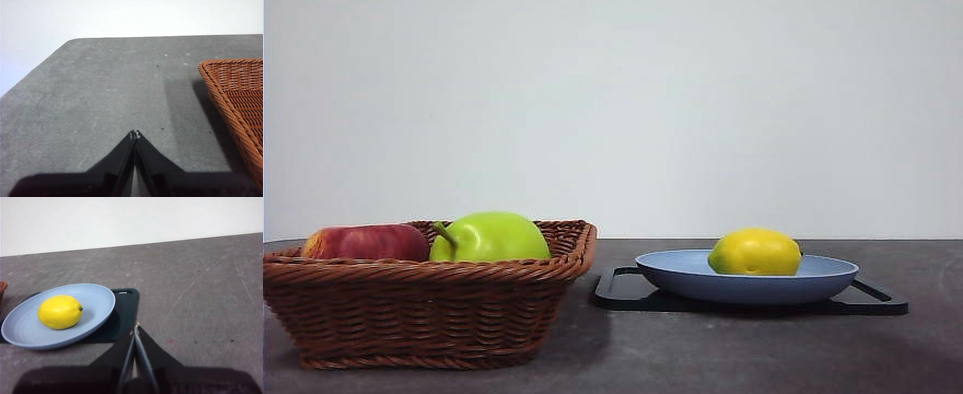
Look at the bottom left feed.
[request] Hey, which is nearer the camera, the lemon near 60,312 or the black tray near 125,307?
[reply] The lemon.
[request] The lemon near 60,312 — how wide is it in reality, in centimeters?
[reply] 7.4 centimeters.
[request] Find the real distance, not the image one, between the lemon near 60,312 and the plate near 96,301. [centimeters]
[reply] 9.3 centimeters.
